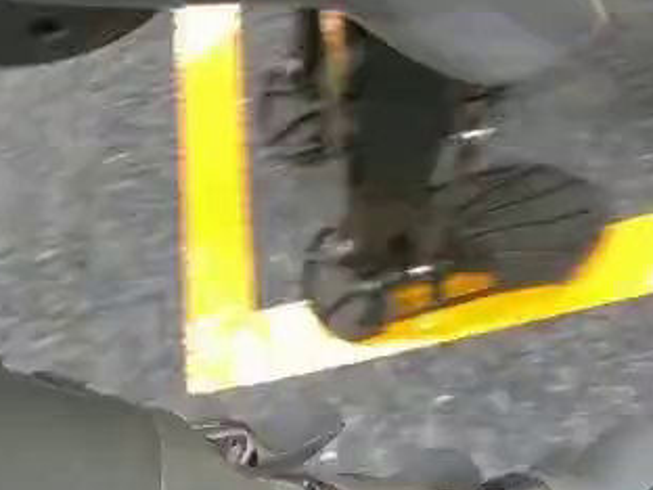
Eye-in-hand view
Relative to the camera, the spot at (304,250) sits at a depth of 83 cm.
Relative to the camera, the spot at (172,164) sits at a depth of 92 cm.
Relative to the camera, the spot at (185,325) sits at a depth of 85 cm.
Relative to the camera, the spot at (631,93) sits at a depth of 75 cm.
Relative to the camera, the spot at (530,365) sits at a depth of 70 cm.
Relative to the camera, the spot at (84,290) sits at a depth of 90 cm.
